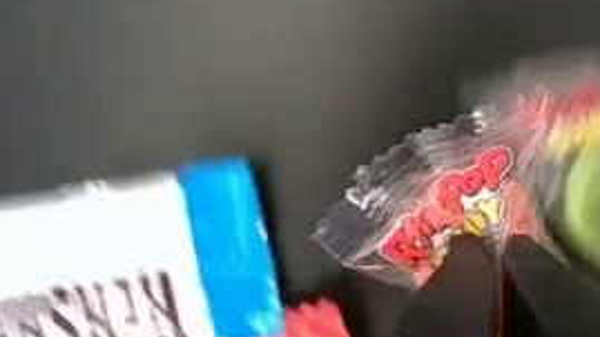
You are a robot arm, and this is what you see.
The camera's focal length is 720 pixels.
What distance separates the surface at x=395, y=300 from the camera?
A) 5 inches
B) 2 inches
C) 3 inches
A
In this picture, how far from the camera is the surface at x=523, y=190?
A) 5 inches
B) 8 inches
A
Estimate the camera's range to the surface at x=313, y=329.
A) 3 inches
B) 5 inches
B
Find the real distance, not the image one, between the surface at x=313, y=329 and the surface at x=373, y=52. Roughly is fine.
2 inches
